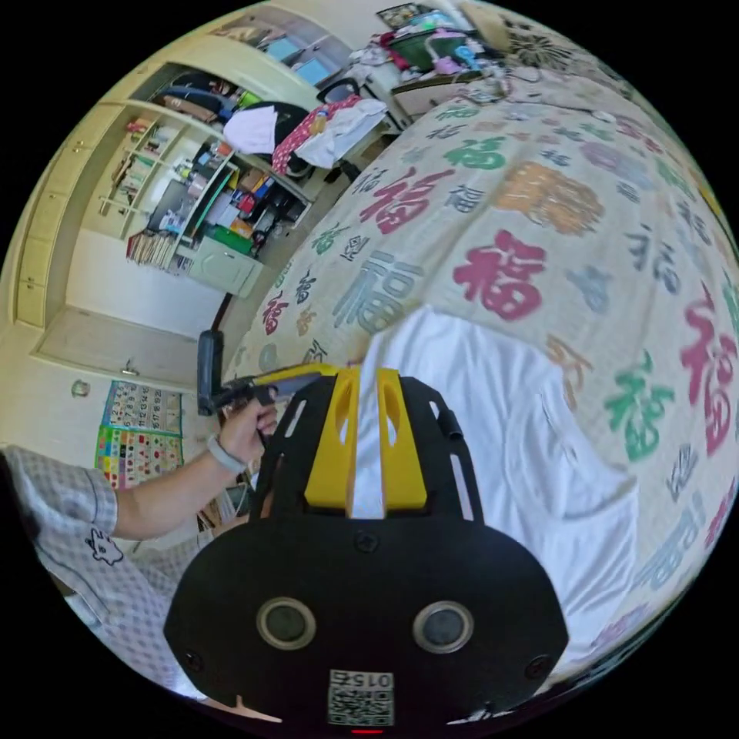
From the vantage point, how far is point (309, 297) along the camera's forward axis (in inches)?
18.27

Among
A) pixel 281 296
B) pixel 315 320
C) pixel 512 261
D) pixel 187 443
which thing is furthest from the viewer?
pixel 187 443

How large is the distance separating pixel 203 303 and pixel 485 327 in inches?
116.13

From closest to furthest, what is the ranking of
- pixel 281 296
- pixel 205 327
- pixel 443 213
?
1. pixel 443 213
2. pixel 281 296
3. pixel 205 327

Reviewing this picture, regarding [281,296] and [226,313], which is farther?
[226,313]

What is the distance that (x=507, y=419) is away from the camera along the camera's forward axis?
21.3 centimetres

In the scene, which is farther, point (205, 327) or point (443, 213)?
point (205, 327)

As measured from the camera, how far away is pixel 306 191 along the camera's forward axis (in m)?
1.483

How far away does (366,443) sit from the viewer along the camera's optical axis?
0.311 meters

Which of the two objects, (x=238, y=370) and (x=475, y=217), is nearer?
(x=475, y=217)

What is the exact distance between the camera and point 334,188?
1401 millimetres

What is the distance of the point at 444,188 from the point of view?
309 mm

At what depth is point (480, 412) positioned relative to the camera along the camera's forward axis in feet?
0.764

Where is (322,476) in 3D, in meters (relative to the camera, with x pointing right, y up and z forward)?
(-0.016, -0.033, 0.065)

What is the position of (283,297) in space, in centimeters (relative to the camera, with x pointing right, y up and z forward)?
(-23.8, 21.4, 53.9)

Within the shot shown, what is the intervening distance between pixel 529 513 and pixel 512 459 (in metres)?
0.069

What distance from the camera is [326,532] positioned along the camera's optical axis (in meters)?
0.046

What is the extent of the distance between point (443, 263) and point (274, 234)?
7.799ft

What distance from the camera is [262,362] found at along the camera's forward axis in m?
0.538

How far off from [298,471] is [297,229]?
2110 millimetres

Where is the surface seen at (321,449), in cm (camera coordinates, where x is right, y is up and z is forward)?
(-1.8, -2.6, 7.4)

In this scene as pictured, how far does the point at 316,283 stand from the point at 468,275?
330 millimetres

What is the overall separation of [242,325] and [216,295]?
0.818 m
